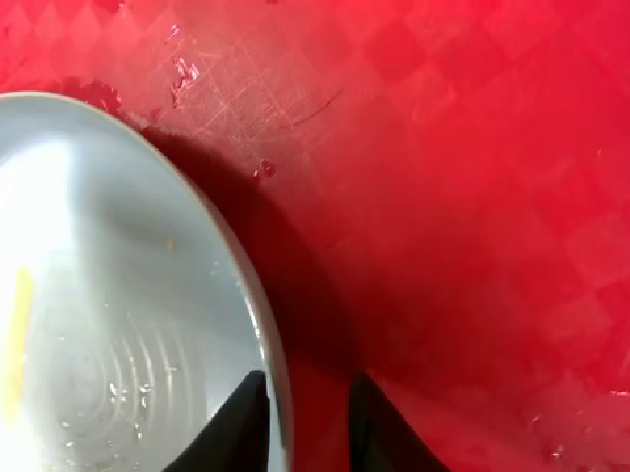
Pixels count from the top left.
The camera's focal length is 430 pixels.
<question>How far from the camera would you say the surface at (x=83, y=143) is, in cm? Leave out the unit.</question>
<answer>13.1</answer>
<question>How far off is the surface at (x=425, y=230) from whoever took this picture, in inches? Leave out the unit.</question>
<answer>4.0</answer>
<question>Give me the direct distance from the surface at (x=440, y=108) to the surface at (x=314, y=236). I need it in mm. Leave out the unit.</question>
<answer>44</answer>
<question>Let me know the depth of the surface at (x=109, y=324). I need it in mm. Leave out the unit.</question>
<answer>134</answer>
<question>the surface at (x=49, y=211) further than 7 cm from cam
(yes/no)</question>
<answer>Yes.</answer>
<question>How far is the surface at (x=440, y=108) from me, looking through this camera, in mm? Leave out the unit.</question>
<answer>99</answer>
